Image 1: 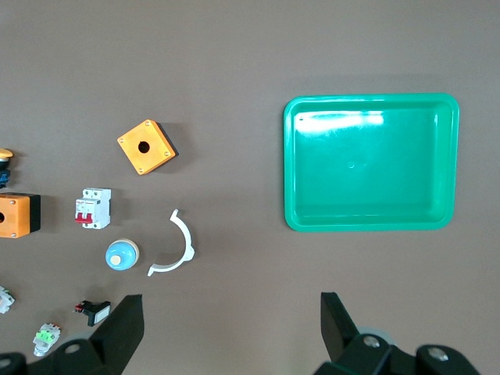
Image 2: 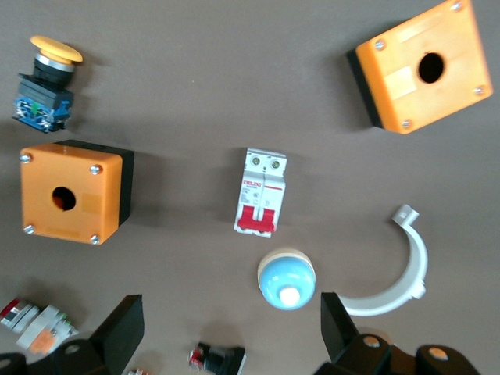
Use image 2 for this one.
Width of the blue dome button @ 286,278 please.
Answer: 6.1 cm.
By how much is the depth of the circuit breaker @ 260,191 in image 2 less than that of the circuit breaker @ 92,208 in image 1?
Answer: 31.4 cm.
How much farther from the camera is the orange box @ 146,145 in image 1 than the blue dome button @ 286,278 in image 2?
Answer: 25.1 cm.
